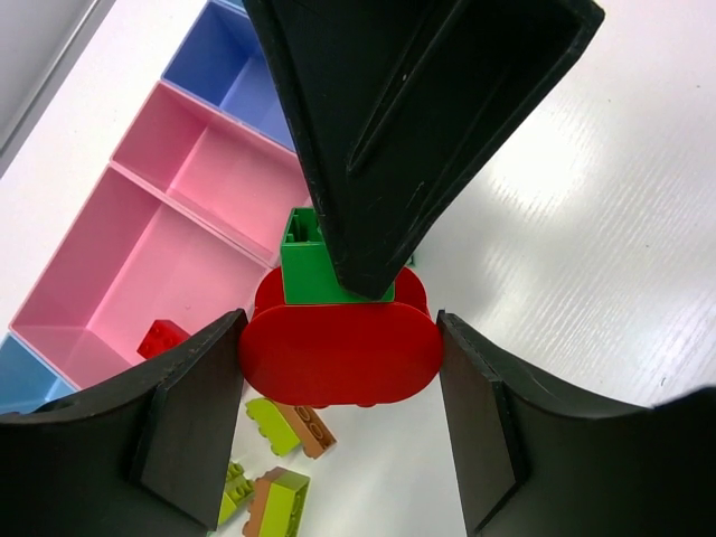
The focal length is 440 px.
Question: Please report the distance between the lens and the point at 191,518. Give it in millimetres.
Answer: 98 mm

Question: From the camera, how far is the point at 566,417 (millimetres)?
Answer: 58 mm

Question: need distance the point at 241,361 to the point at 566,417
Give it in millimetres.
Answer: 101 mm

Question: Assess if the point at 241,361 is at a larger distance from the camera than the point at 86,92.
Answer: No

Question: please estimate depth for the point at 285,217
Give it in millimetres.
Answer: 368 mm

